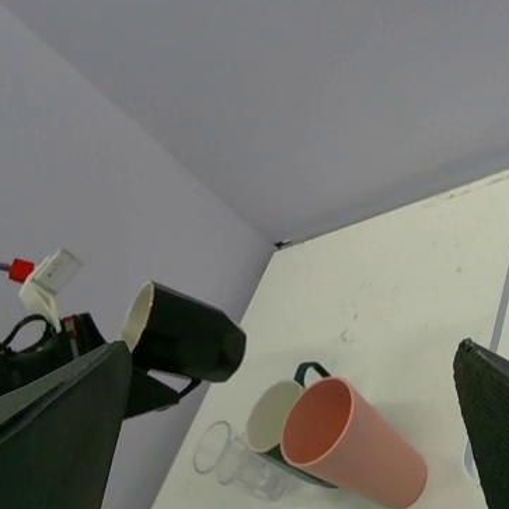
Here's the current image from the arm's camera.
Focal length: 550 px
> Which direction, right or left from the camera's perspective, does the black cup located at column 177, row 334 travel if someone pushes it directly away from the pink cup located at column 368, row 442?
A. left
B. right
A.
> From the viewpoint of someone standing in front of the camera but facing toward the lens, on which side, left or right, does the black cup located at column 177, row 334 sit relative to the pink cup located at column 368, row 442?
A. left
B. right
B.
